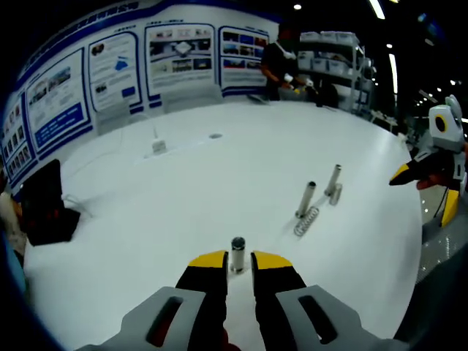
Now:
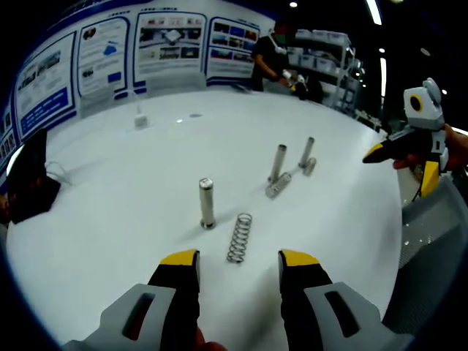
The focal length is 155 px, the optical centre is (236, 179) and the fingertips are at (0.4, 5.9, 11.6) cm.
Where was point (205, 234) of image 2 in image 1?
[235, 278]
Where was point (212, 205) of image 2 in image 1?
[243, 259]
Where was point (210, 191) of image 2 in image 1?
[243, 250]
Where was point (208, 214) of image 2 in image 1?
[239, 264]
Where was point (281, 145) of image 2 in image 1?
[310, 182]
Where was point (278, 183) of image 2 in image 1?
[306, 219]
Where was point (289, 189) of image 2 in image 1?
[317, 222]
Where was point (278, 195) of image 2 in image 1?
[306, 231]
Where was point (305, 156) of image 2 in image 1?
[331, 184]
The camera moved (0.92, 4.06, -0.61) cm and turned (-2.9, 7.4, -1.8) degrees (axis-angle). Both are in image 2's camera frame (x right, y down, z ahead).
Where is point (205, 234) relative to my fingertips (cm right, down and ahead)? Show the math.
In image 1: (235, 278)
Lens distortion: too large to triangulate
Depth by eye ≈ 14.8 cm
Right of the camera ≈ -3.1 cm
Down from the camera ≈ 5.6 cm
From the fingertips = (right, down, depth) − fingertips = (-3.1, 5.6, 14.8) − (0.4, 5.9, 11.6) = (-3.5, -0.3, 3.2) cm
Between the fingers? no
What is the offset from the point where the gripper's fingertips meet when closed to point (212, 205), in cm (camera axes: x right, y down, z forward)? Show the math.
In image 1: (243, 259)
Lens distortion: too large to triangulate
Depth by eye ≈ 13.3 cm
Right of the camera = (x − centre x) × depth / focal length = (212 − 236) × 13.3 / 155 = -2.1 cm
Down from the camera = (y − centre y) × depth / focal length = (205 − 179) × 13.3 / 155 = 2.2 cm
From the fingertips = (right, down, depth) − fingertips = (-2.1, 2.2, 13.3) − (0.4, 5.9, 11.6) = (-2.5, -3.7, 1.7) cm
Between the fingers? no
